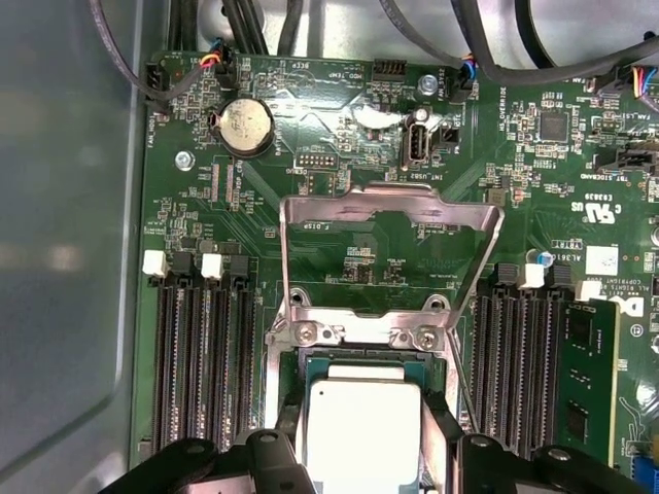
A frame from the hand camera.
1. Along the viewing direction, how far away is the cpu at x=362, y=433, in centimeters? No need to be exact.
15cm.
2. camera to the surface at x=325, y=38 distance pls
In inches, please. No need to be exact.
7in.
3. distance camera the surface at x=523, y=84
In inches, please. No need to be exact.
6in.
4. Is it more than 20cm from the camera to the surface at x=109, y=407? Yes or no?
No.
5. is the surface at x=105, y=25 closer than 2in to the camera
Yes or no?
No.
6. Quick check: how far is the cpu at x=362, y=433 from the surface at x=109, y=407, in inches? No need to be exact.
4in.
